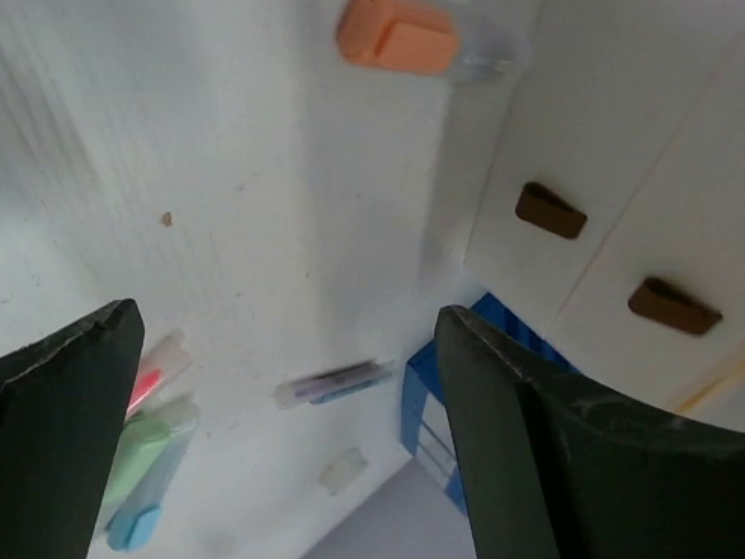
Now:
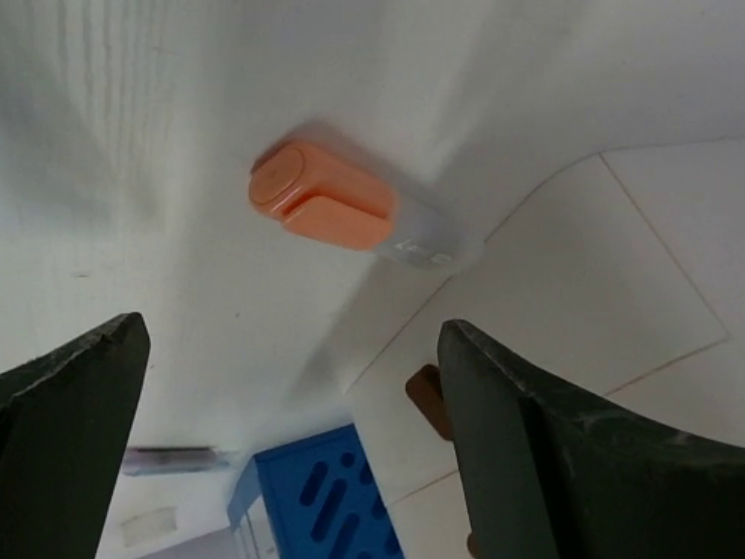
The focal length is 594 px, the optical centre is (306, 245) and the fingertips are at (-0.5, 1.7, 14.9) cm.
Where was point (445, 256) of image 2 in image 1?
[505, 62]
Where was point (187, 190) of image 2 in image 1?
[296, 73]
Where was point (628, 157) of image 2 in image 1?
out of view
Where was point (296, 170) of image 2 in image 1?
[372, 14]
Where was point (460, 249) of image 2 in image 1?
[514, 50]
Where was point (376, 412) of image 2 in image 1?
[500, 259]
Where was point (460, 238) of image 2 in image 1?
[510, 41]
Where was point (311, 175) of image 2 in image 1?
[384, 12]
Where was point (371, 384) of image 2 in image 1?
[484, 239]
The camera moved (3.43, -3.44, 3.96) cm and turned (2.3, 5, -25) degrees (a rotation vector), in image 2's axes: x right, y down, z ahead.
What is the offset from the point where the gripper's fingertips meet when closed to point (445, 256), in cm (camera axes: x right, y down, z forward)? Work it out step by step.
In image 1: (505, 62)
Lens distortion: small
Without the rotation = (505, 62) rotated by (-2.3, -5, 25) degrees = (500, 178)
Parallax in y = 178 - 256 = -78 px
Pixels from centre = 178 - 245 = -67 px
Depth = (focal length × move down - pixels from centre × move ahead) / parallax = (594 × (-3.44) - (-67) × 3.96) / (-78) = (-2043.36 - (-265.32)) / (-78) = -1778.04 / (-78) = 22.8 cm
Right of the camera = (x - centre x) × depth / focal length = (445 - 306) × 22.8 / 594 = 5.3 cm
Down from the camera = (y - centre y) × depth / focal length = (256 - 245) × 22.8 / 594 = 0.4 cm
From the fingertips = (right, down, depth) - fingertips = (5.3, 0.4, 22.8) - (-0.5, 1.7, 14.9) = (5.8, -1.3, 7.9) cm
Between the fingers? no
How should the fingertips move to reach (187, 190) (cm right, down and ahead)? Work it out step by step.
In image 1: (296, 73)
Lens distortion: small
Without the rotation = (296, 73) rotated by (-2.3, -5, 25) degrees = (314, 99)
Parallax in x = 314 - 187 = 127 px
Pixels from centre = 314 - 306 = 8 px
Depth = (focal length × move right - pixels from centre × move ahead) / parallax = (594 × 3.43 - 8 × 3.96) / 127 = (2037.42 - 31.68) / 127 = 2005.74 / 127 = 15.8 cm
Right of the camera = (x - centre x) × depth / focal length = (187 - 306) × 15.8 / 594 = -3.2 cm
Down from the camera = (y - centre y) × depth / focal length = (190 - 245) × 15.8 / 594 = -1.5 cm
From the fingertips = (right, down, depth) - fingertips = (-3.2, -1.5, 15.8) - (-0.5, 1.7, 14.9) = (-2.7, -3.2, 0.9) cm
Between the fingers? no
